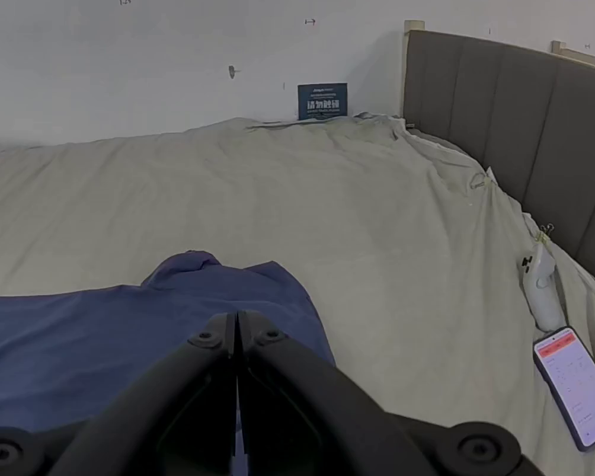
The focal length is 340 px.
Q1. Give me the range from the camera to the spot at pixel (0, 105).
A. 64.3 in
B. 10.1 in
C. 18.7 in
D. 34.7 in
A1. D.

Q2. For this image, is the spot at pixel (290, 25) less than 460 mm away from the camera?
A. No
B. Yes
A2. A.

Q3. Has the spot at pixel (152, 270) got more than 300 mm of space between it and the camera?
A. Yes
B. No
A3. A.

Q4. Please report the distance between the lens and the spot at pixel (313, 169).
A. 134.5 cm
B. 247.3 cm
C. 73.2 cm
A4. C.

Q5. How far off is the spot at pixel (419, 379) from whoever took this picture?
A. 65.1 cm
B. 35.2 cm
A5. B.

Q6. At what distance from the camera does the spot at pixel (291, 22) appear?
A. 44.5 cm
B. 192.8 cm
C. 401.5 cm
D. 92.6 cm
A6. D.

